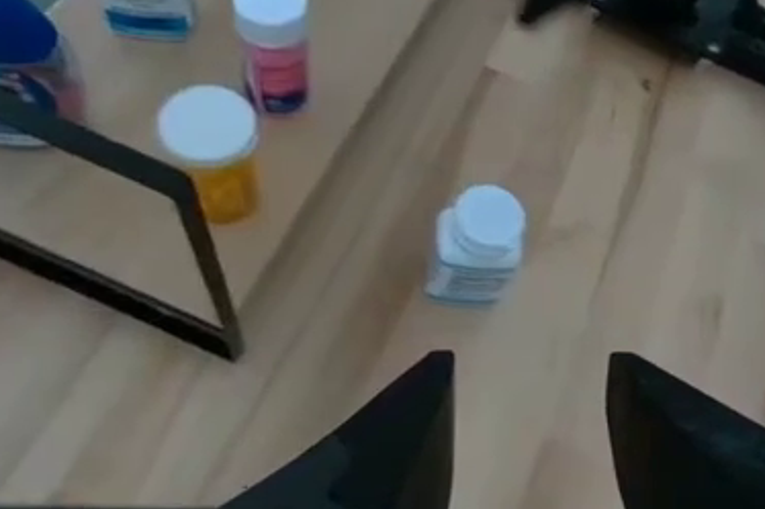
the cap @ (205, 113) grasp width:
0.044 metres.
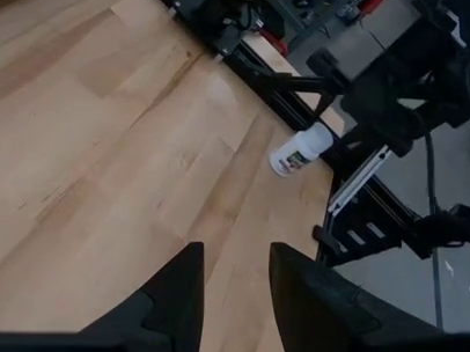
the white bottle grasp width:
0.046 metres.
